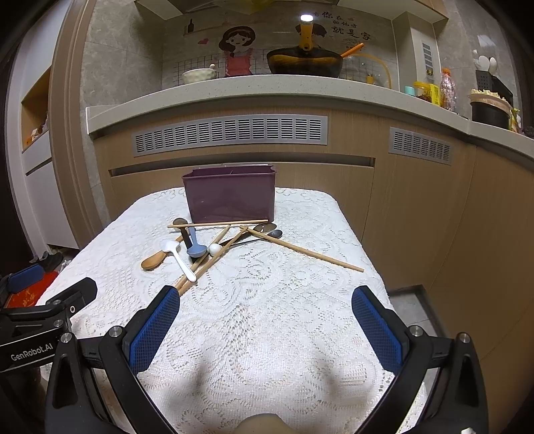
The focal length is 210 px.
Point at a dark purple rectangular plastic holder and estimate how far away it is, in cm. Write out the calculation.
Position in the image: (232, 193)
Edges: (186, 194), (274, 193)
Span in the image = sqrt((274 - 186)**2 + (194 - 193)**2) = 88 px
Real span ~ 17.9 cm
Distance from the camera = focal length * real span / span in the image = 210 * 17.9 / 88 = 42.7 cm
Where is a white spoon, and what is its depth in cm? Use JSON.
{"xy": [169, 246], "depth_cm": 33.4}
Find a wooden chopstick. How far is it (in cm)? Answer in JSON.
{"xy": [256, 234], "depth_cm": 37.6}
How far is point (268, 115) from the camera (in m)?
0.484
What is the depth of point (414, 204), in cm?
56.6
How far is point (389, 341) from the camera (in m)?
0.063
